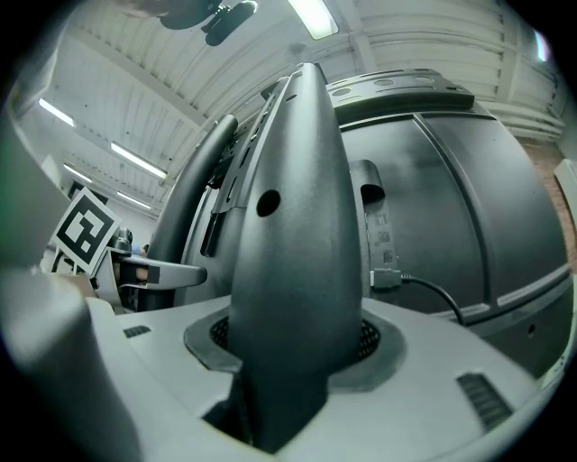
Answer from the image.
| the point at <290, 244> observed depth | 6.3 centimeters |
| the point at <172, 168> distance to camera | 209.2 centimeters |
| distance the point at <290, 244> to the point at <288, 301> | 2.5 centimeters |
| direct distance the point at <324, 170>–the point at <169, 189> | 422.2 centimeters |
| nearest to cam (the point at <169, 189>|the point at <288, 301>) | the point at <288, 301> |
